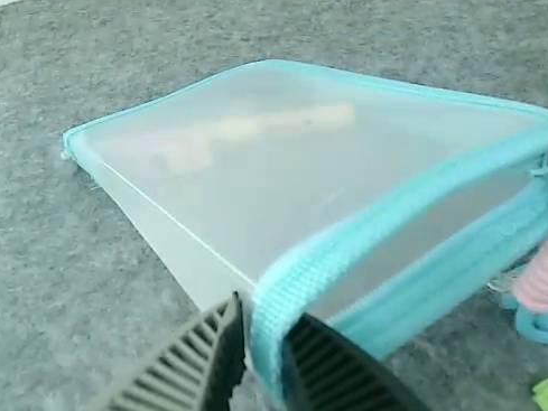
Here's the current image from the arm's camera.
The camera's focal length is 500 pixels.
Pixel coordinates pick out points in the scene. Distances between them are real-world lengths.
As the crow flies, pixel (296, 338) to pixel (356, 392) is 0.022 m.
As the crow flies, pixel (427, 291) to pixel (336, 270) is 0.034 m.
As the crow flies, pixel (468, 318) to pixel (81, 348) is 0.154 m.
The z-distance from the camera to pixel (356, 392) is 0.088 m.
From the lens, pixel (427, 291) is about 0.131 m away.
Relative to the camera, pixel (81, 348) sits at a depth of 0.207 m.
